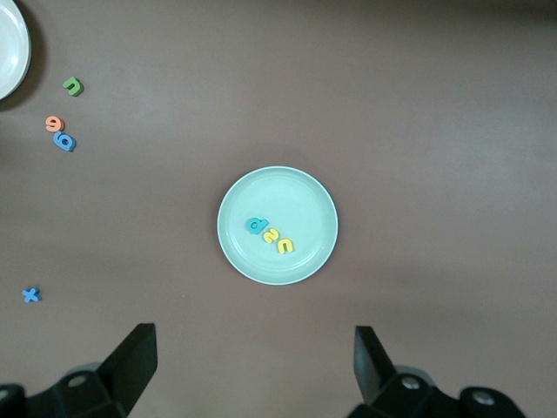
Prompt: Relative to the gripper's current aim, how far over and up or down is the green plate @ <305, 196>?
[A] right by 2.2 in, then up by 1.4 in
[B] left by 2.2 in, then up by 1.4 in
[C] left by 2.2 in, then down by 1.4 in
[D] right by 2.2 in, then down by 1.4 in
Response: [A]

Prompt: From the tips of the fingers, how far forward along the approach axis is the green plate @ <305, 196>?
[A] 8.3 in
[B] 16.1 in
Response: [B]

